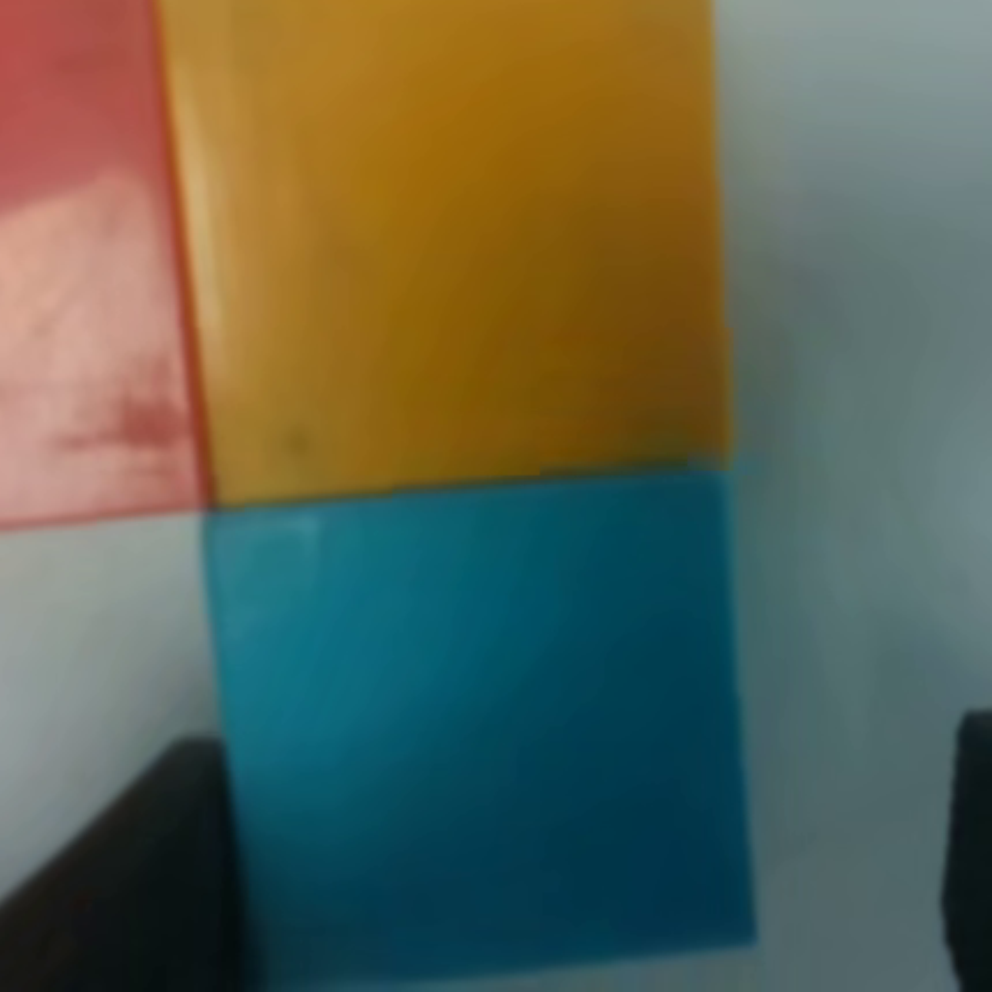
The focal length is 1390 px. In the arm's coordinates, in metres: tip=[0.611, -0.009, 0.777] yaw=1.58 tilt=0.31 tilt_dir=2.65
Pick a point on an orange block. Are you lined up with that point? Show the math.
Orange block: pixel (444, 144)
Where the gripper would land: (588, 803)
Error right in the image ≈ -0.012 m
Error up in the image ≈ 0.055 m
Image right, in the arm's axes = (cos(yaw), sin(yaw)) = (cos(1.58), sin(1.58)) = (-0.009, 1.000)
Image up, in the arm's axes = (-sin(yaw), cos(yaw)) = (-1.000, -0.009)
Move = error right * image right + error up * image up = -0.012 * (-0.009, 1.000) + 0.055 * (-1.000, -0.009) = (-0.055, -0.012) m
Goal = tip + move = (0.611, -0.009) + (-0.055, -0.012) = (0.556, -0.021) m
Length of the move = sqrt((-0.055)^2 + (-0.012)^2) = 0.056 m
Lined up (within 0.02 m)? 0.056 >= 0.02, so no
